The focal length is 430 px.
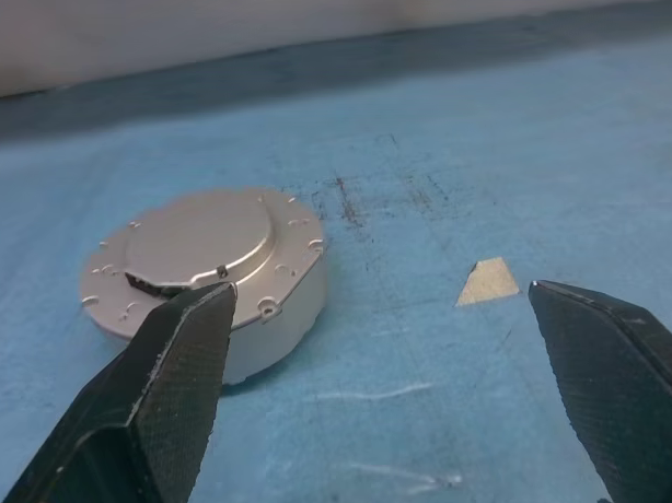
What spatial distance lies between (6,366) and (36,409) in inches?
1.68

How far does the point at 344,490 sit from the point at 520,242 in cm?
16.7

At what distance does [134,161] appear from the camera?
0.362 metres

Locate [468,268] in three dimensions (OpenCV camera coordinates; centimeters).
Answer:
(7.1, 0.9, 23.2)

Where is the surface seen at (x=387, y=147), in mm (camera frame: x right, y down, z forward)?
(41, -82, 344)

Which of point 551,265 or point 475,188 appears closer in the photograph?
point 551,265

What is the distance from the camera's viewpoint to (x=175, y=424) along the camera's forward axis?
0.227ft

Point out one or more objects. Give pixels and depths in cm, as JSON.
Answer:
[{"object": "small tan triangular scrap", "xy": [488, 281], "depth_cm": 22.1}]

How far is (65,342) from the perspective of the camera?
0.224 metres

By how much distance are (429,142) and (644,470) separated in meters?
0.303

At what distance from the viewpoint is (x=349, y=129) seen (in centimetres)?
36.9

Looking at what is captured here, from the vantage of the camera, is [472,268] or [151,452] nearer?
[151,452]

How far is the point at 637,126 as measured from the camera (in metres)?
0.337

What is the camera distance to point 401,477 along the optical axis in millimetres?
149

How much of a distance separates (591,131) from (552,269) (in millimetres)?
175

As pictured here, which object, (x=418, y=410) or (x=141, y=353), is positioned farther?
(x=418, y=410)

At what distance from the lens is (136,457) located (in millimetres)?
60

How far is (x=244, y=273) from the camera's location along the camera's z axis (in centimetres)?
17.2
